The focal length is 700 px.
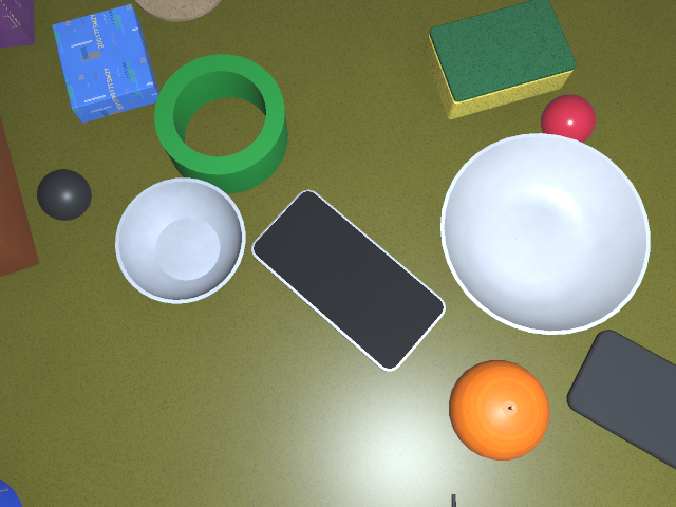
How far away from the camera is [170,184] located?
575 millimetres

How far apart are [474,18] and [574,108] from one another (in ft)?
0.38

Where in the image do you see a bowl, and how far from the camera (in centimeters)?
(180,240), 59.3 centimeters

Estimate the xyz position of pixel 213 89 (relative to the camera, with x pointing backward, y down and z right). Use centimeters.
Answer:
(-61.1, -14.3, -10.8)

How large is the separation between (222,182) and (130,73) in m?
0.13

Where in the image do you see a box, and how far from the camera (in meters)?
(106, 63), 0.603 meters

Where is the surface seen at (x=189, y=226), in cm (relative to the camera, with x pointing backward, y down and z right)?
(-59.6, -2.3, -12.6)

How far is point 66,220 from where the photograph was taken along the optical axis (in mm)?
581

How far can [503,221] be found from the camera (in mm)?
600

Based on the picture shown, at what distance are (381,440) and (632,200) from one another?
27.7 centimetres

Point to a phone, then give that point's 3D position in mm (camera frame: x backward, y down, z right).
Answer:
[672, 414], at (-559, 127, 263)

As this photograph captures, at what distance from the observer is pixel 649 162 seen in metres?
0.62

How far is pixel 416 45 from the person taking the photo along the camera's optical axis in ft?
2.11

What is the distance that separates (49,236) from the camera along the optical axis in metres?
0.60

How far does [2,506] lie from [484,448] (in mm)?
352

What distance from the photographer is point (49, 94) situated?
2.061 feet

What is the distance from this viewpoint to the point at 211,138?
0.62 meters
